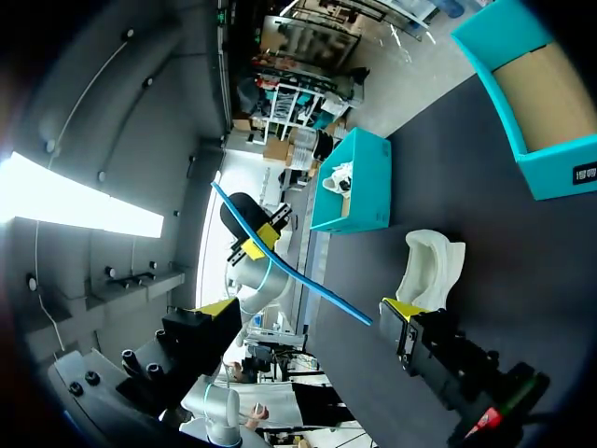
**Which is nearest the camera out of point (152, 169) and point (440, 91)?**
point (440, 91)

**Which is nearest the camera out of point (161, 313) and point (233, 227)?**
point (233, 227)

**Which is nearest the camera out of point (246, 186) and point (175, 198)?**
point (175, 198)

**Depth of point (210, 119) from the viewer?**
3.65 meters

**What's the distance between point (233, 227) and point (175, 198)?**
4.73 meters

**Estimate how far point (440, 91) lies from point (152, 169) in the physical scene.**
4.28 meters

